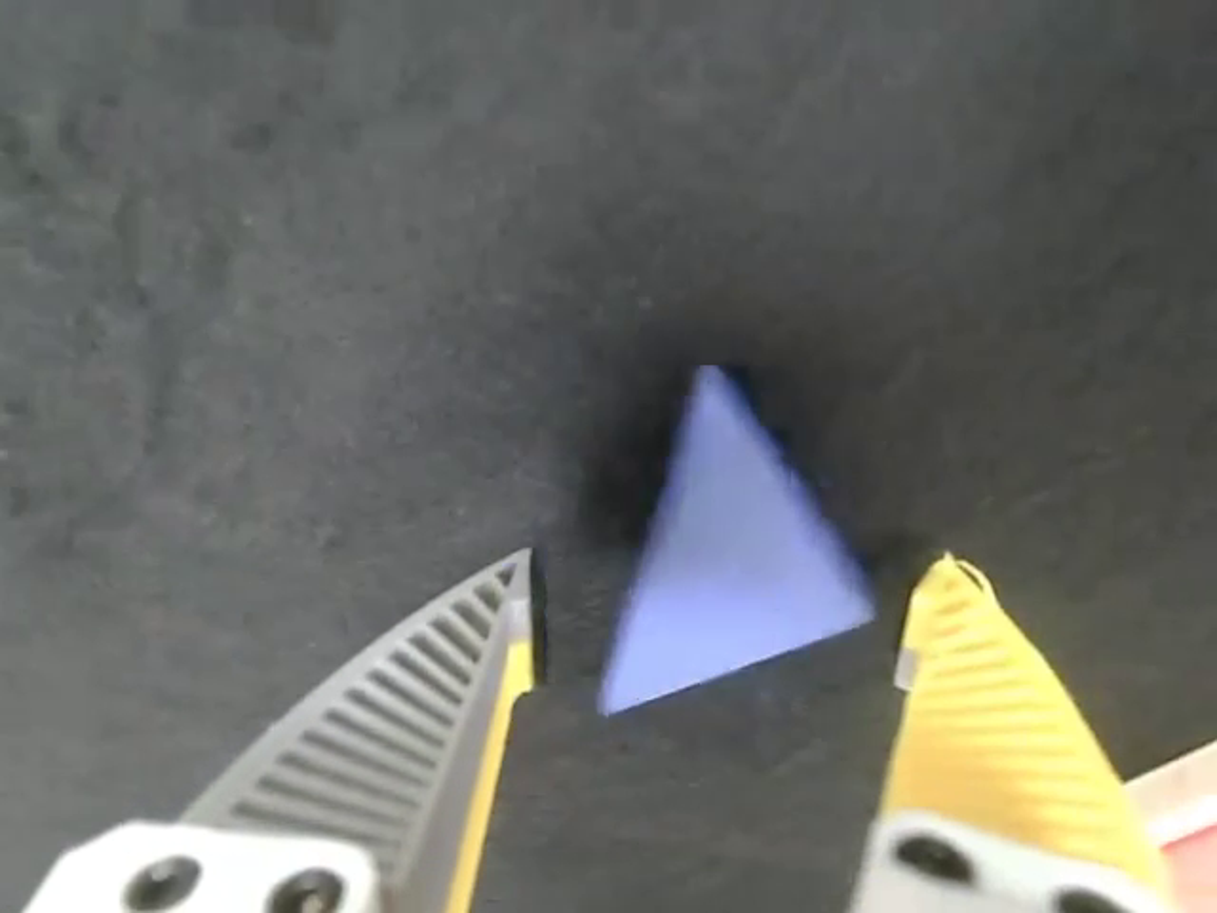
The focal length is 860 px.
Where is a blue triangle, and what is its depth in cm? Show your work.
Pixel: (750, 579)
Edges: (648, 537), (872, 605)
Size in the image = √((872 − 648)² + (605 − 537)²) = 234 px
True size ≈ 3.6 cm
Distance = focal length × true size ÷ size in the image = 860 × 3.6 ÷ 234 = 13.2 cm
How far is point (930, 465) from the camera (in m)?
0.121
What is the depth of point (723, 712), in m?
0.157
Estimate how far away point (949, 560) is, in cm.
12.8
